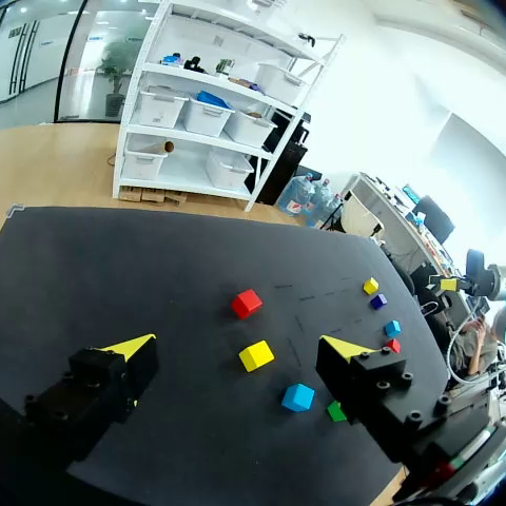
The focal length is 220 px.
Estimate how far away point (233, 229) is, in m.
0.470
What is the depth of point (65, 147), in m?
1.577
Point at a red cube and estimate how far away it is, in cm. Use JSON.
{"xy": [246, 303], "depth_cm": 31.7}
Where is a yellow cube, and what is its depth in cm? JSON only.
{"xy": [255, 355], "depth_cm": 26.6}
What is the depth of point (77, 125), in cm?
193.4
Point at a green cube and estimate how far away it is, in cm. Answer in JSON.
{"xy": [335, 411], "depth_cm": 25.6}
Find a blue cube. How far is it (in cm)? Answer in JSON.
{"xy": [297, 397], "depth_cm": 24.2}
